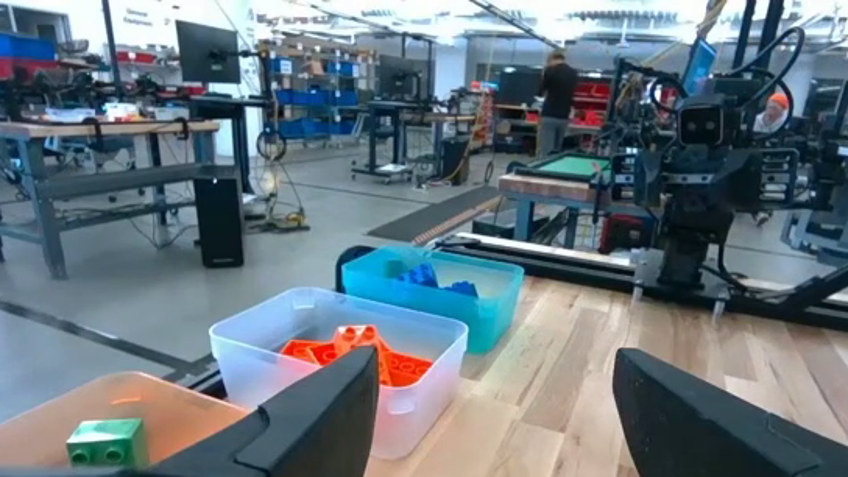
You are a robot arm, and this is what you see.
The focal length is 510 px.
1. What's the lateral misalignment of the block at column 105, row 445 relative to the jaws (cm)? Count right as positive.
-20
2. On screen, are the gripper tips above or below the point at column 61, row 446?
above
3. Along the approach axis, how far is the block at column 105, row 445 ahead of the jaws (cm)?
12
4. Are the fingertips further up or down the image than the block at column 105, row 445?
up
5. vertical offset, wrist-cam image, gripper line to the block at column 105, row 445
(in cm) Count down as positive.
+11
